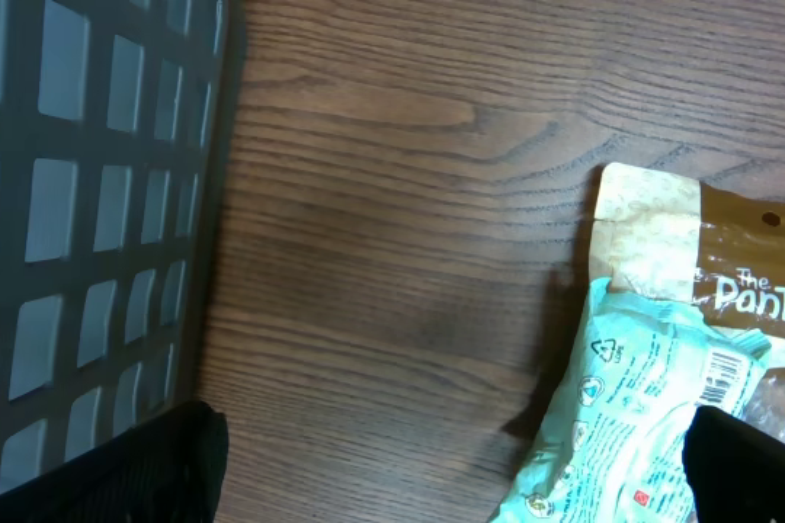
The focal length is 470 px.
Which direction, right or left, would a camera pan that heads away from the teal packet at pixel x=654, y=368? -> left
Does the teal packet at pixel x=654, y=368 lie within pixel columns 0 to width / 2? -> no
